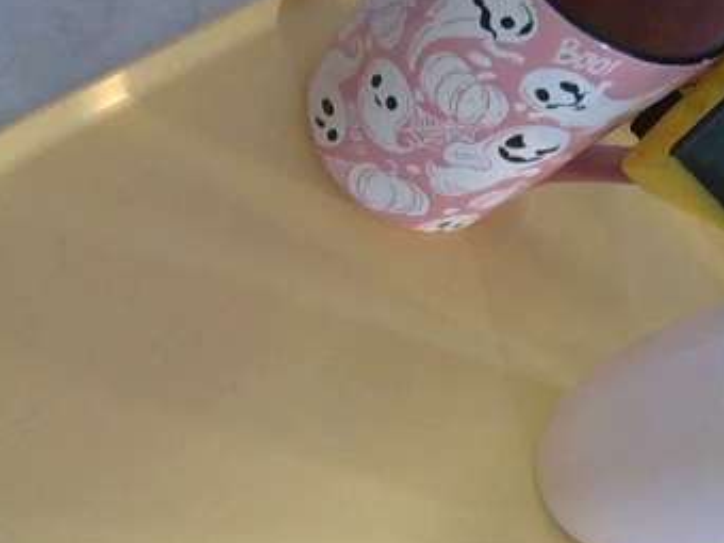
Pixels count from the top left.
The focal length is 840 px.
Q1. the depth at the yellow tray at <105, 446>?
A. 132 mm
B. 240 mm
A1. B. 240 mm

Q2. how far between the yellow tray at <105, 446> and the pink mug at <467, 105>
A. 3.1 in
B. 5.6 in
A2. B. 5.6 in

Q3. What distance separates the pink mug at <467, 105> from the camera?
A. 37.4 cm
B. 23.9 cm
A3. B. 23.9 cm

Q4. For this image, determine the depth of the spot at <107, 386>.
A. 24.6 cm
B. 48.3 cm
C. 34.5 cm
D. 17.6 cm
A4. A. 24.6 cm

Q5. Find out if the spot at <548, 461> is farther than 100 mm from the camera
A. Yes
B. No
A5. A. Yes

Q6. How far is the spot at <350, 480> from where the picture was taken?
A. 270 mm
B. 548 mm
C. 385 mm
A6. A. 270 mm

